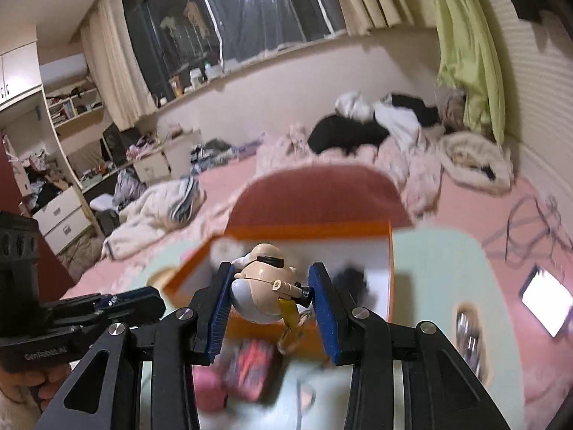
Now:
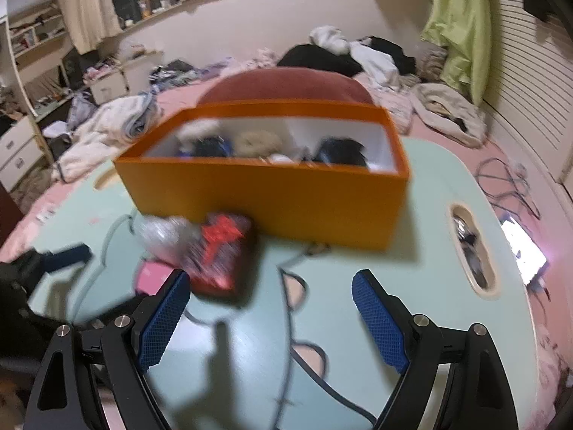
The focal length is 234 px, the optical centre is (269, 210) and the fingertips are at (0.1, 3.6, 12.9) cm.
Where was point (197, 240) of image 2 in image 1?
[234, 362]
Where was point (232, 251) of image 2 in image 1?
[259, 370]
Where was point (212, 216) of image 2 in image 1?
[246, 342]
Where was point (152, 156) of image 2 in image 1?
[189, 288]
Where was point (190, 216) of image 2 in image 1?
[229, 336]
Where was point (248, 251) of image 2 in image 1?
[273, 369]
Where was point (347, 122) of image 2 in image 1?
[360, 242]
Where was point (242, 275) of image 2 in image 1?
[267, 385]
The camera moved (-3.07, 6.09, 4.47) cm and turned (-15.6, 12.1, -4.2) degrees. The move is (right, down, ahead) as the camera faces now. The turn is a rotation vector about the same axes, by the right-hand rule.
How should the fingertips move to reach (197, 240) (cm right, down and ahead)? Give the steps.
Same point in image 1: (234, 362)
Lens distortion: too large to triangulate
Depth ≈ 15.2 cm
Right of the camera ≈ -4.9 cm
Down from the camera ≈ 2.0 cm
Offset = (right, down, depth) - fingertips = (-4.9, 2.0, 15.2) - (0.1, 3.6, 12.9) = (-5.0, -1.6, 2.3) cm
Would the fingertips close on that exact spot? no
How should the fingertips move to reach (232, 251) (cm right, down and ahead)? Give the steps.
Same point in image 1: (259, 370)
Lens distortion: too large to triangulate
Depth ≈ 14.1 cm
Right of the camera = (x - centre x) * depth / focal length = (232 - 269) * 14.1 / 234 = -2.2 cm
Down from the camera = (y - centre y) * depth / focal length = (251 - 210) * 14.1 / 234 = 2.5 cm
Offset = (right, down, depth) - fingertips = (-2.2, 2.5, 14.1) - (0.1, 3.6, 12.9) = (-2.3, -1.1, 1.2) cm
Would the fingertips close on that exact spot? maybe
